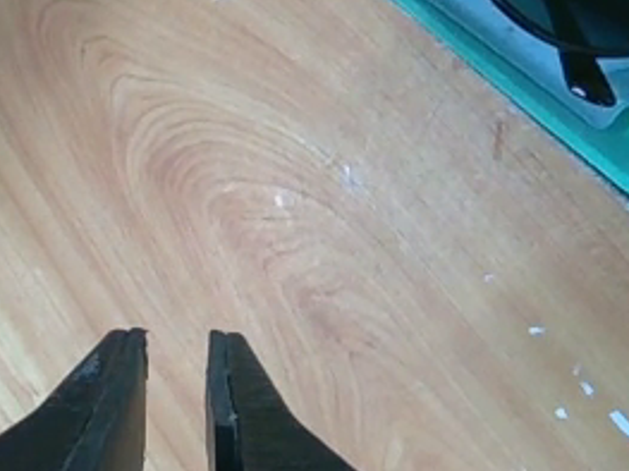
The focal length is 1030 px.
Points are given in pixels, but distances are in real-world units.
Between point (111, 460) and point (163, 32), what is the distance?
172 mm

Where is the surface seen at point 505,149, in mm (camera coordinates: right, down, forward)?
(40, -18, 224)

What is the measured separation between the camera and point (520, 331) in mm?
226

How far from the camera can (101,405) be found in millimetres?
109

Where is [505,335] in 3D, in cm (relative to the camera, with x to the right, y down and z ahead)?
(4.0, 2.2, 22.7)

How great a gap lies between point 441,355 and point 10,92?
0.136m

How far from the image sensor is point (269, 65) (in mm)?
244

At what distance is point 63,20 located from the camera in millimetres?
267

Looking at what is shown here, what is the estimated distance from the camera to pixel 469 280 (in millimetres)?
229

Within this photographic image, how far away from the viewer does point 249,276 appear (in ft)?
0.820

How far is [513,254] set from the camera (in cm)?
22.5

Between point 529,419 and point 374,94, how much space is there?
79 mm

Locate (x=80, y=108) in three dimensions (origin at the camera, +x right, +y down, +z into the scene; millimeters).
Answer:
(-62, -33, 266)

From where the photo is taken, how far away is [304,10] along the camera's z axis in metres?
0.240

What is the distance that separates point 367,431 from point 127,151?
3.62 inches

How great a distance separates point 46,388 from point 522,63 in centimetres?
15.3

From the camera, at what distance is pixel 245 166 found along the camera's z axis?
248 mm
